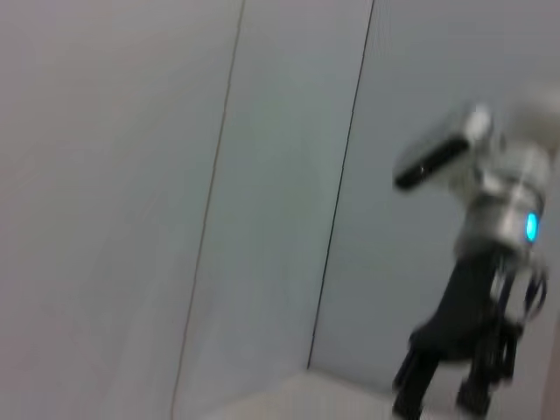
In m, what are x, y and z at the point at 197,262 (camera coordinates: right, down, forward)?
(-0.093, 0.061, 0.643)

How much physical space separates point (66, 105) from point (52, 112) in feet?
0.049

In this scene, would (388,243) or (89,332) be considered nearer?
(89,332)

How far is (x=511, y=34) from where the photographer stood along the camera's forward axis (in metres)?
0.906

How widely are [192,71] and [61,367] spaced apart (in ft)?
1.064

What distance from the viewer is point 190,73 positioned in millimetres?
577

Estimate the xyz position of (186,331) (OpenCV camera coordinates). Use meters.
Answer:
(-0.106, 0.144, 0.648)

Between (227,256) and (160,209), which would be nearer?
(160,209)

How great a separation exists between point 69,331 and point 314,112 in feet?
1.701

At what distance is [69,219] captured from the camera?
1.541 ft

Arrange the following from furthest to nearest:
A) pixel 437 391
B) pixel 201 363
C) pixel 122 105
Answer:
pixel 437 391 > pixel 201 363 > pixel 122 105

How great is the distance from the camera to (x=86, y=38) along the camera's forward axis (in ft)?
1.489

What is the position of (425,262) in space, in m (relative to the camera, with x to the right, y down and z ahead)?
(0.262, 0.088, 0.928)

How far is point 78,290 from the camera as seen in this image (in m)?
0.492

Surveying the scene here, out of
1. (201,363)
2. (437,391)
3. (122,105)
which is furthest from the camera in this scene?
(437,391)

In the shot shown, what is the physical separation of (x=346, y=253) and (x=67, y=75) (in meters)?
0.649

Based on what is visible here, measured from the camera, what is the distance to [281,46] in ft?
2.406

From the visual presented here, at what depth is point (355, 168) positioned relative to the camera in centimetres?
99.2

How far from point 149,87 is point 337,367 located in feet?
2.139

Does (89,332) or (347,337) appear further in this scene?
(347,337)

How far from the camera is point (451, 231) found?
3.003ft

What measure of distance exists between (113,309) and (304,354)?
52.5 centimetres

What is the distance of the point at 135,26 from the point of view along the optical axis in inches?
19.65
